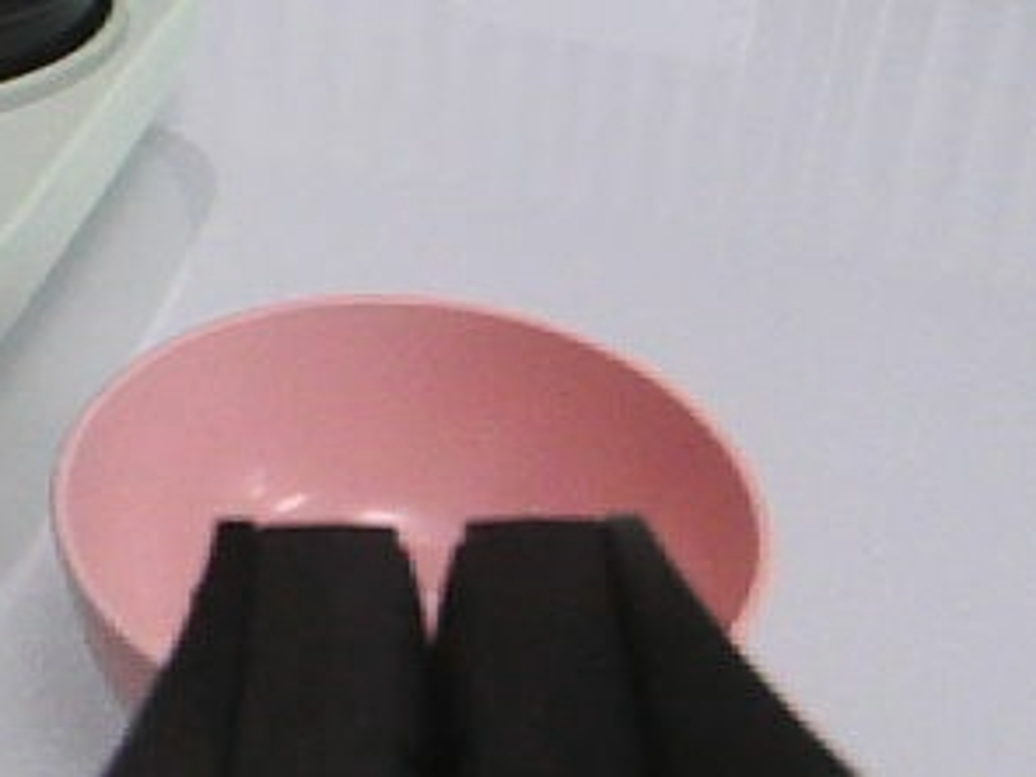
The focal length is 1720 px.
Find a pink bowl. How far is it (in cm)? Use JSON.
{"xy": [421, 418], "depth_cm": 38.9}
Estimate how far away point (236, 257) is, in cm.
50.9
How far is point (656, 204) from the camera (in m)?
0.567
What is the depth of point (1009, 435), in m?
0.466
